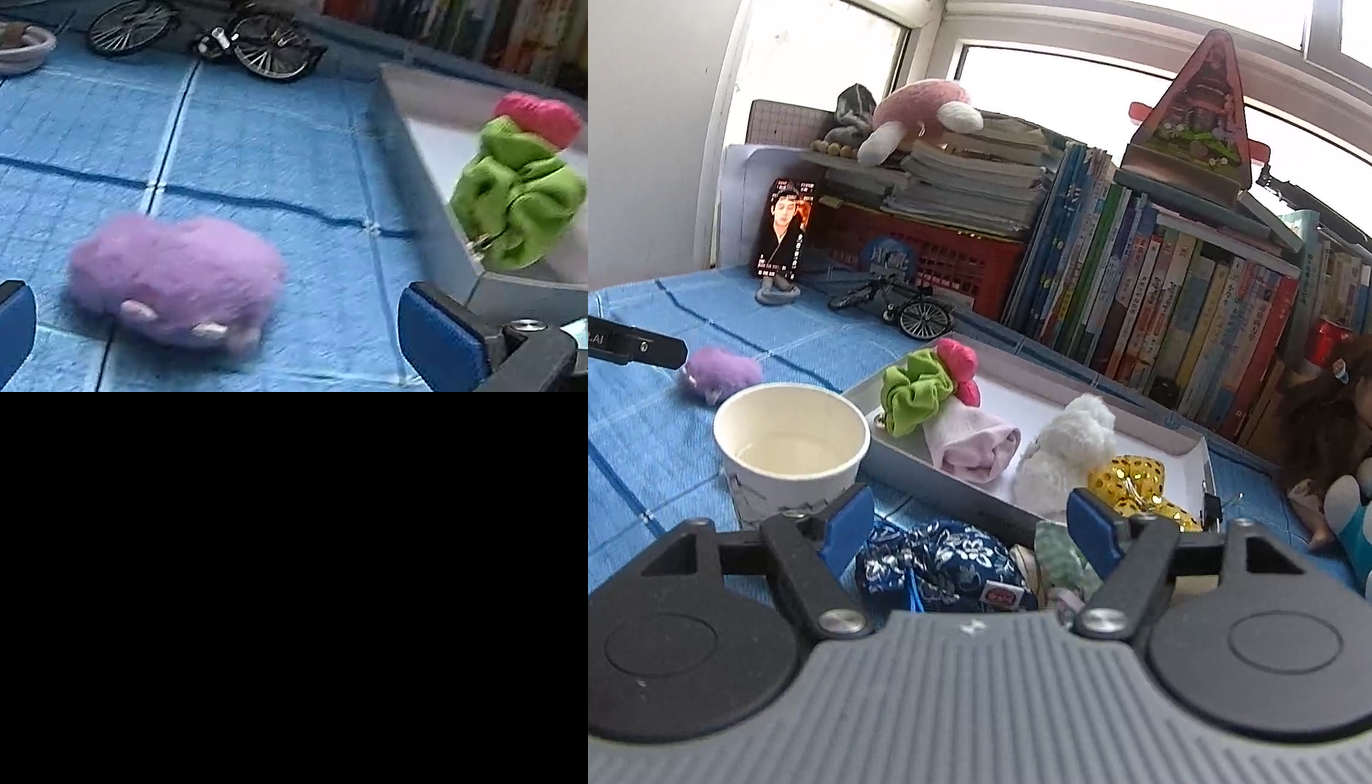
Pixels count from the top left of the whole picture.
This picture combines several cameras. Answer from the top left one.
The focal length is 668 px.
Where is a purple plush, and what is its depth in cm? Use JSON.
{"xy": [177, 281], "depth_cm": 21.9}
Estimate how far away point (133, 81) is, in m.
0.43
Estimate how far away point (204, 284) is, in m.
0.22
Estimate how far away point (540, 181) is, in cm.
29.3
